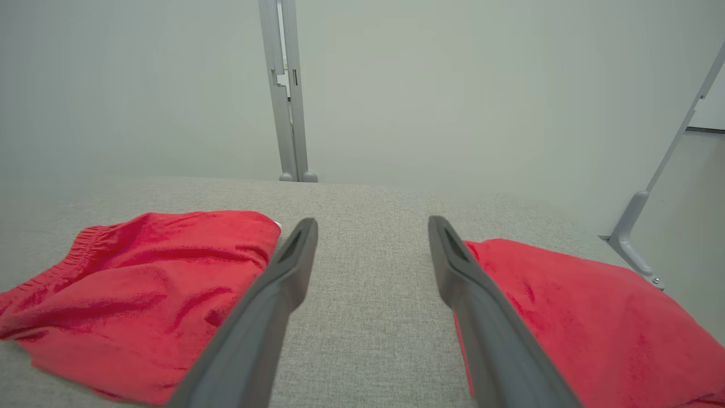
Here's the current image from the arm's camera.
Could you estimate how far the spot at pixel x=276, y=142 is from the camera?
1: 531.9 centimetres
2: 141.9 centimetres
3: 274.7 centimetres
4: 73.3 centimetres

4

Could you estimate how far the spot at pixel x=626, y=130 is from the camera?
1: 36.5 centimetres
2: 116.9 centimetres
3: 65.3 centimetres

3

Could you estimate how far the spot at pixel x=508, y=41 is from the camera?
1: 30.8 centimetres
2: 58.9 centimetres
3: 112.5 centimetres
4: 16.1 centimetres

2

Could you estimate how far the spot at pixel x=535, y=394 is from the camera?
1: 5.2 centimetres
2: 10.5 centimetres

1

